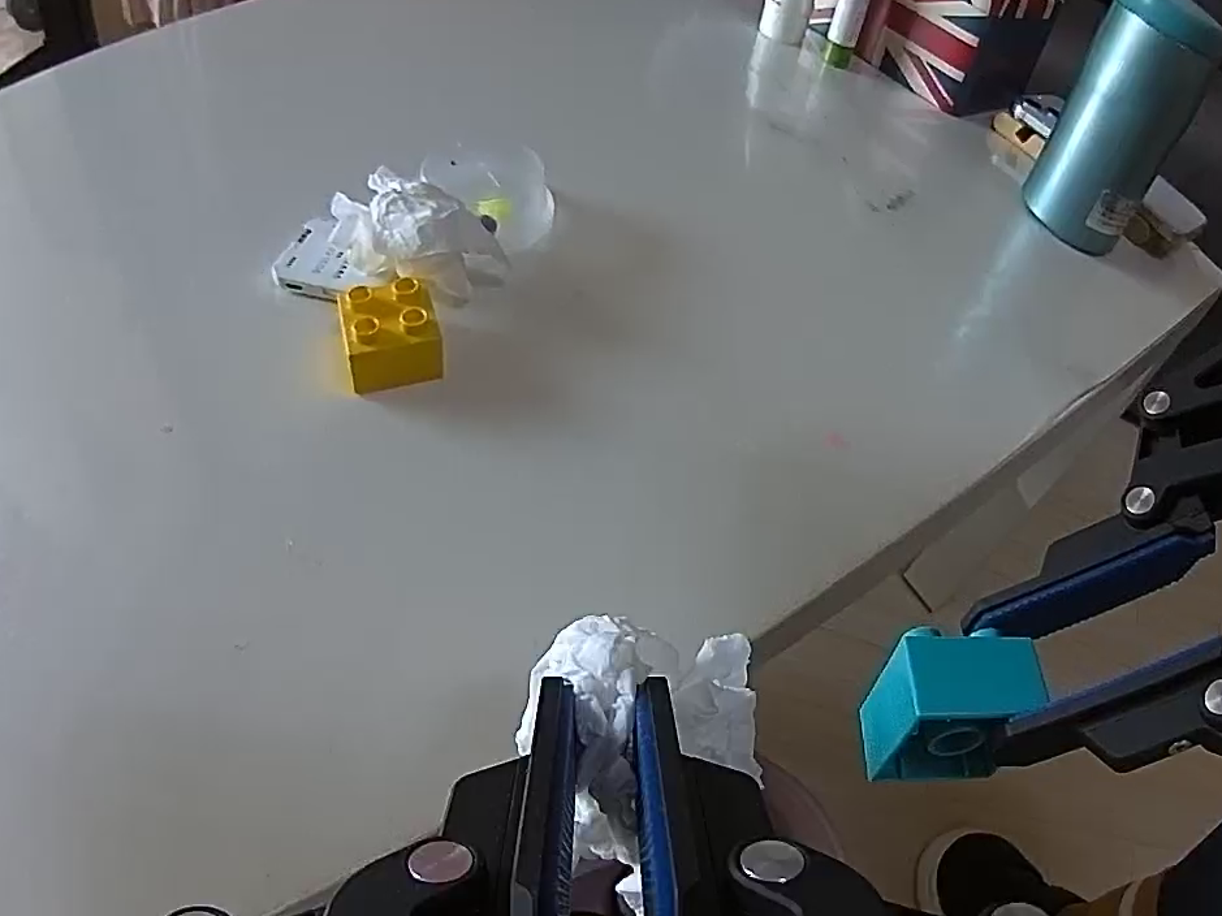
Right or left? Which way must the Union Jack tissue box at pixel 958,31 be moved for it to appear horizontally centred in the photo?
left
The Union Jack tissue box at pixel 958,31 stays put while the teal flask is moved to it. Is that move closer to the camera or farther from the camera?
farther
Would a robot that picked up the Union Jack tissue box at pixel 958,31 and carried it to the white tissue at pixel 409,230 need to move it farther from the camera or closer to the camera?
closer
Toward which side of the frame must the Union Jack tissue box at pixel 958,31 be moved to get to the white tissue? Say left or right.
left
